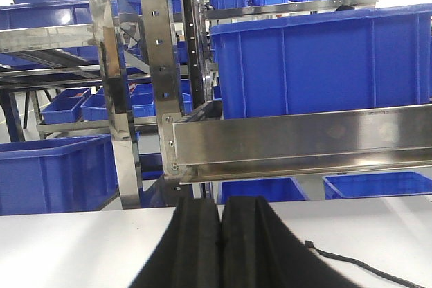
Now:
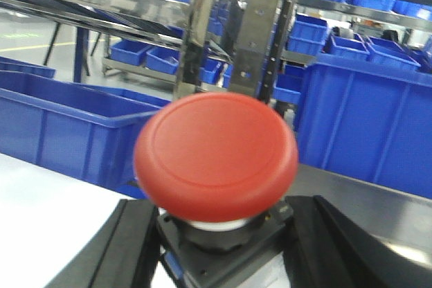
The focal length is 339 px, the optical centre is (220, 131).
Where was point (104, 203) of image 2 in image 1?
[74, 222]
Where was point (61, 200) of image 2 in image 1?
[32, 232]
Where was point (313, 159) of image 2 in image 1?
[235, 113]
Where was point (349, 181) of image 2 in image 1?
[268, 119]
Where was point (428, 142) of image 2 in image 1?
[313, 69]
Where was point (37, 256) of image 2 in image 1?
[23, 276]
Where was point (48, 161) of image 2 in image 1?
[9, 209]
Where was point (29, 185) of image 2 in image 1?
out of view
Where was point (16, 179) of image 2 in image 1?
out of view
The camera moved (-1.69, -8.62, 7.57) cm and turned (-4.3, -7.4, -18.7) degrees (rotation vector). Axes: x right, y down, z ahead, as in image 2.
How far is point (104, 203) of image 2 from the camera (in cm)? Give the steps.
In image 1: (74, 222)
Lens distortion: small
Corrected for the turn = (74, 222) rotated by (4.3, 7.4, 18.7) degrees = (108, 151)
Disparity in y = 151 - 203 = -52 px
Pixels from centre = 151 - 131 = 20 px
Depth = (focal length * move down - pixels from centre * move ahead) / disparity = (339 * (-8.62) - 20 * 7.57) / (-52) = (-2922.18 - 151.4) / (-52) = -3073.58 / (-52) = 59.1 cm
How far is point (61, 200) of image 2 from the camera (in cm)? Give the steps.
In image 1: (32, 232)
Lens distortion: small
Corrected for the turn = (32, 232) rotated by (4.3, 7.4, 18.7) degrees = (71, 146)
Disparity in y = 146 - 200 = -54 px
Pixels from centre = 146 - 131 = 15 px
Depth = (focal length * move down - pixels from centre * move ahead) / disparity = (339 * (-8.62) - 15 * 7.57) / (-54) = (-2922.18 - 113.55) / (-54) = -3035.73 / (-54) = 56.2 cm
